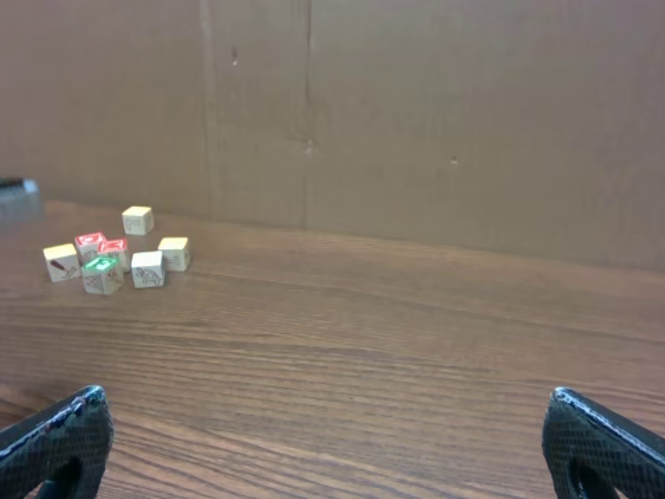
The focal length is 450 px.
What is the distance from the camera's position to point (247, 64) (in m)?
0.58

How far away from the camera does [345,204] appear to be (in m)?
0.63

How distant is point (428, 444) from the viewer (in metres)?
0.32

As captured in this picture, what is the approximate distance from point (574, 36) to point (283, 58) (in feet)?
1.10

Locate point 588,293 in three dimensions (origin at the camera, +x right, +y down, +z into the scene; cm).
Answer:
(29.4, 5.0, 51.9)

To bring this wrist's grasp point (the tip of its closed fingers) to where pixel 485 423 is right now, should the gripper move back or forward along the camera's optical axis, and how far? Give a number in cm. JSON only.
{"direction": "forward", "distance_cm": 24.2}

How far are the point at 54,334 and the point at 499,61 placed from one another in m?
0.55

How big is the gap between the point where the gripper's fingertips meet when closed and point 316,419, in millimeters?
256

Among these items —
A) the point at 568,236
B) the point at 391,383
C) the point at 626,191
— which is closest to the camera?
the point at 391,383

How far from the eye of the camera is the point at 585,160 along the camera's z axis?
21.24 inches

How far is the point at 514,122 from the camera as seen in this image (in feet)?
1.77

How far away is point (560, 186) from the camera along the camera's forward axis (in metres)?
0.56

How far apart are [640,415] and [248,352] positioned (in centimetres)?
31.9

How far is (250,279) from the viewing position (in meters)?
0.52

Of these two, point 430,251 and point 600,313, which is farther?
point 430,251

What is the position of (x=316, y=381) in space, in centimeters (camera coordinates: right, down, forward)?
(-1.3, 10.9, 36.9)

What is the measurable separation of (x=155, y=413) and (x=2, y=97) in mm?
647

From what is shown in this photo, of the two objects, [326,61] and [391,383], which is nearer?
[391,383]

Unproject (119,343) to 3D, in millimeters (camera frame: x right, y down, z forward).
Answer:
(-193, 85, 404)

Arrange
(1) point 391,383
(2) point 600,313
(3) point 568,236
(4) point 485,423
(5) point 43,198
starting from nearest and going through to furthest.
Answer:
(4) point 485,423
(1) point 391,383
(2) point 600,313
(3) point 568,236
(5) point 43,198

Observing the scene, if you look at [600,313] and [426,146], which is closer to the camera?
[600,313]

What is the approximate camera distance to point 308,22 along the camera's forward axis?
0.54 m

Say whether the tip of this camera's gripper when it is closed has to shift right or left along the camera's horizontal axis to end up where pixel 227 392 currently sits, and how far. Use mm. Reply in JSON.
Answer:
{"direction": "left", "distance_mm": 81}

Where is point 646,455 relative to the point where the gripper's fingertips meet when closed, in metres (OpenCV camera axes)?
(0.048, -0.004, -0.028)

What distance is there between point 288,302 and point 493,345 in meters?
0.21

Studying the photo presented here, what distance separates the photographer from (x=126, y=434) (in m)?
0.31

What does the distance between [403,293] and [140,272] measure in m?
0.29
